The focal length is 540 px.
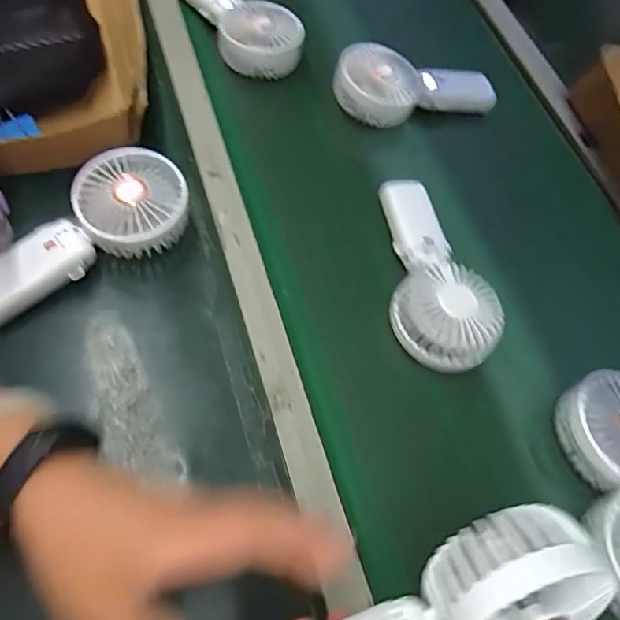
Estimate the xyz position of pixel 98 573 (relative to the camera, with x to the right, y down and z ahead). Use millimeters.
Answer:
(-94, 116, 241)

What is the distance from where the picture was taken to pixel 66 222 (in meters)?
0.41

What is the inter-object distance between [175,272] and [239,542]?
0.824ft

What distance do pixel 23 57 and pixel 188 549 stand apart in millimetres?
431

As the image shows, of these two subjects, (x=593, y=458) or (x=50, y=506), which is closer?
(x=50, y=506)

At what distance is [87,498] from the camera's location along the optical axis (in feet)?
0.84

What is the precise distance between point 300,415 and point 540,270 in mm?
400

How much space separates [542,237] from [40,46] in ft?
1.91

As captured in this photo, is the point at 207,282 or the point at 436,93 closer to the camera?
the point at 207,282

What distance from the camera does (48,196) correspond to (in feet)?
1.53

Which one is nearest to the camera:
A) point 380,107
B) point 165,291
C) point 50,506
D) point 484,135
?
point 50,506

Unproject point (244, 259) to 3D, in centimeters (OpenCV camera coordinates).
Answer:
(-5.8, -4.5, 47.6)

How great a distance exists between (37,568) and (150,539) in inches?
1.95

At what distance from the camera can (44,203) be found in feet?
1.53

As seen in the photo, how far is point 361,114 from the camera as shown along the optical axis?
0.57 metres

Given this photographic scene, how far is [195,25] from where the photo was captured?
60.6 centimetres

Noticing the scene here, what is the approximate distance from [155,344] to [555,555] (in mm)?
294

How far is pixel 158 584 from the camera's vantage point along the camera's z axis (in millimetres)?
245

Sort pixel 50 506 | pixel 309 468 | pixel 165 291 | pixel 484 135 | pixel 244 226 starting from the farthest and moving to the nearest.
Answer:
1. pixel 484 135
2. pixel 244 226
3. pixel 165 291
4. pixel 309 468
5. pixel 50 506

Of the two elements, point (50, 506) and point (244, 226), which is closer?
point (50, 506)

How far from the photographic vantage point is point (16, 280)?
0.39m

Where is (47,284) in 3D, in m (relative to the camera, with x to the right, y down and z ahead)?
(-0.199, -0.019, 0.401)

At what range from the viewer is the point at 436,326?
44.4 centimetres
